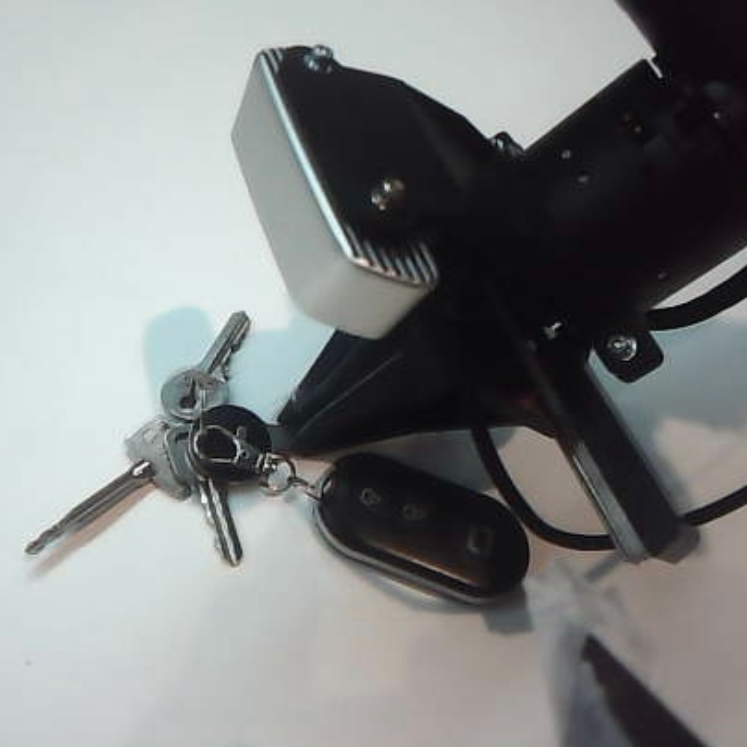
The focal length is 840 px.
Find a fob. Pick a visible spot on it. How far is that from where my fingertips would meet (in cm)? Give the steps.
Where the fingertips would meet: at (222, 649), depth ≈ 9.5 cm
Fob: at (429, 533), depth ≈ 26.2 cm
Ahead = object depth - fingertip depth = 26.2 - 9.5 = 16.7 cm
Right of the fingertips ≈ 4.8 cm
Down from the fingertips ≈ 3.1 cm
Straight-line distance = √(ahead² + right² + down²) = √(16.7² + 4.8² + 3.1²) = 17.7 cm
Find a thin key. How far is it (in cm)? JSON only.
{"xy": [196, 389], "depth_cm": 29.0}
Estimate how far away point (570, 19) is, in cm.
50.1
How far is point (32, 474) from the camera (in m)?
0.27
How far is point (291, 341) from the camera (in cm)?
31.7
